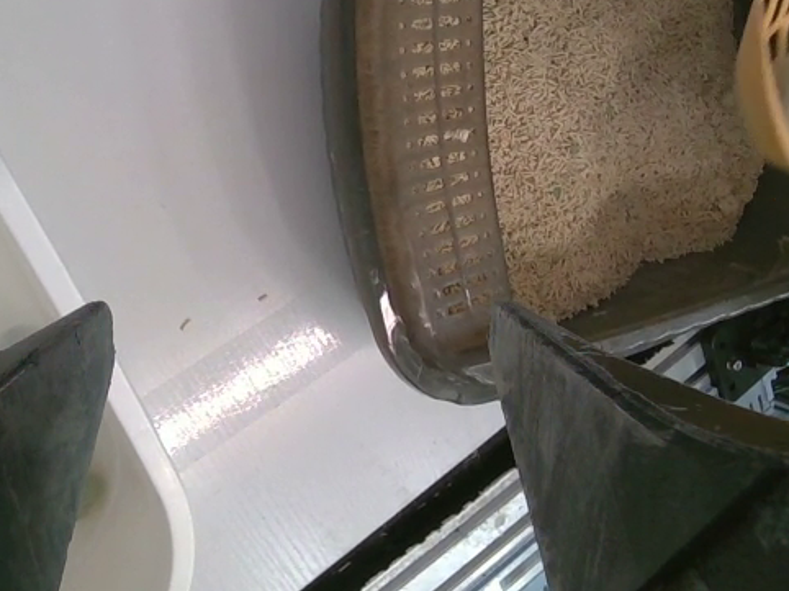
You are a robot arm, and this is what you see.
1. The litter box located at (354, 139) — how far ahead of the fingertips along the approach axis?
around 12.7 centimetres
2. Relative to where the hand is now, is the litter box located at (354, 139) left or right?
right
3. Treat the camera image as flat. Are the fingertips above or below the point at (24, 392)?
above
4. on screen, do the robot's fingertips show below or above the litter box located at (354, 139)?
below
